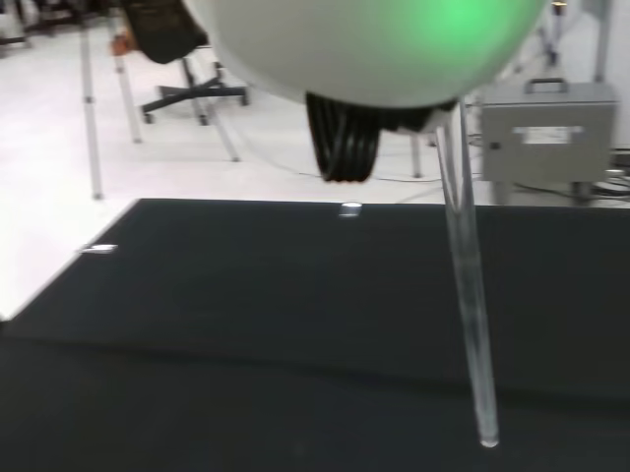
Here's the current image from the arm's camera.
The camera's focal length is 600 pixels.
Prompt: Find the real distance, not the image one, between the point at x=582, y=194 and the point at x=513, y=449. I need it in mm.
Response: Around 2024mm.

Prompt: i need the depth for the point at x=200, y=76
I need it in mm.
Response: Its depth is about 4048mm.

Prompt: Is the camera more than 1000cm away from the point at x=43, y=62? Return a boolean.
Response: false

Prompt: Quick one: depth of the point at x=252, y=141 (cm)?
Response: The depth is 319.6cm.

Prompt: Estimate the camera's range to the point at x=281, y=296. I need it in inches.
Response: It's roughly 26.8in from the lens.

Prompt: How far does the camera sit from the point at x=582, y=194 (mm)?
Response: It's roughly 2287mm from the lens.

